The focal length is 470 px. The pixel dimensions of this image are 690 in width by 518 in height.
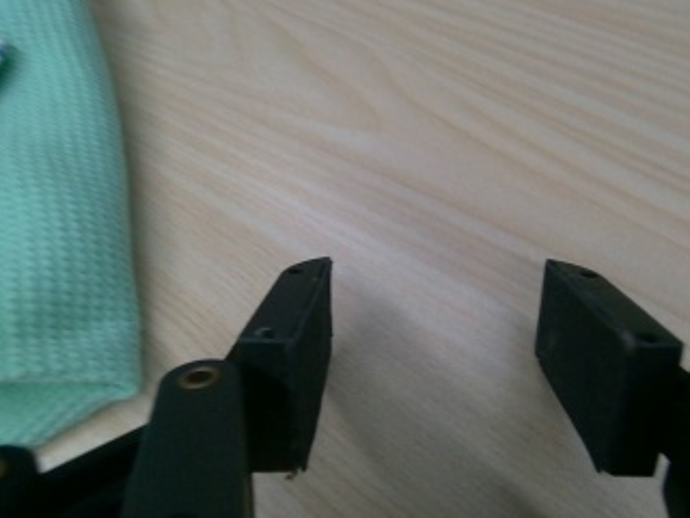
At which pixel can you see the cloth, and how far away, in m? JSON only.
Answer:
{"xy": [31, 236], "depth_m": 0.114}

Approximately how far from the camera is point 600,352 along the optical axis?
6.8cm

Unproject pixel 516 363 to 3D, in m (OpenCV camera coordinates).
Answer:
(0.040, 0.024, 0.106)

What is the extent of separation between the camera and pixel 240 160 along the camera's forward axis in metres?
0.145

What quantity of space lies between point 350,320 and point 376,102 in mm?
75

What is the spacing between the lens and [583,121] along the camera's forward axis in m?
0.138

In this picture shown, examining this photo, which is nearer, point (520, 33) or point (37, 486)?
point (37, 486)

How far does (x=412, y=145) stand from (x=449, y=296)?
50 mm

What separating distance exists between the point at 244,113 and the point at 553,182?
0.322ft

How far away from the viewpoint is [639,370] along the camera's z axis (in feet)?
0.203

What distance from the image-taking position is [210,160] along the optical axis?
0.146 metres

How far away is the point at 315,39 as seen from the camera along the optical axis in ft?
0.553

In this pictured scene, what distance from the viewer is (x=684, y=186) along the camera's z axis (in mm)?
123

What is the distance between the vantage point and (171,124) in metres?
0.155

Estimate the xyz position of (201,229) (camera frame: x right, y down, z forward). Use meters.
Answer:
(-0.039, -0.008, 0.134)

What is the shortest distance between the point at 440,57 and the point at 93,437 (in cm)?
14.9

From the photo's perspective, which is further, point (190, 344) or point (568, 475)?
point (190, 344)

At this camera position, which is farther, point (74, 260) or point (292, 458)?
point (74, 260)
